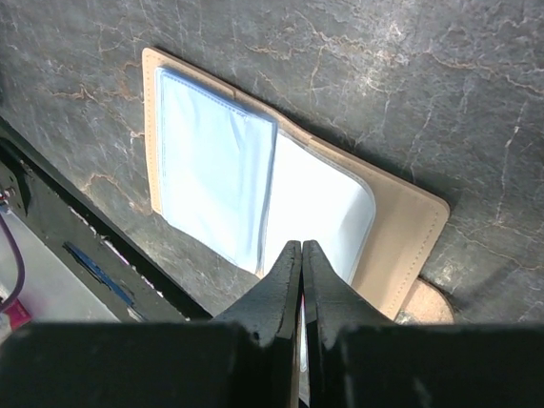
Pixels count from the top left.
### Is the gap between the camera and the surface at x=268, y=316 smaller than 13 centimetres? (yes/no)
Yes

### Which is closer to where the photo was taken from, the surface at x=131, y=135 or the surface at x=107, y=220?
The surface at x=131, y=135

### Say the depth of the surface at x=131, y=11. Report lengths in centimeters. Say it as you would aloud.
Twenty centimetres

### closer to camera: the surface at x=171, y=167 or the surface at x=225, y=71?
The surface at x=225, y=71

### Measure the straight-line distance from the surface at x=107, y=220 to the surface at x=131, y=135. Report lengths in centimeters. Say it as you would aloud.
Fourteen centimetres

### Can you tell how far the surface at x=160, y=23 is from the camera (centimeters)? Say it as you would aloud.
Nineteen centimetres

### How far apart, point to point, are the surface at x=225, y=71 and the surface at x=131, y=11 (centimeters)? Say it as you would aloud.
Six centimetres

### Not the pixel distance, the real one: how far is the surface at x=171, y=167 from the surface at x=268, y=316 (centimeters)? Say it as you would aloud.
Sixteen centimetres

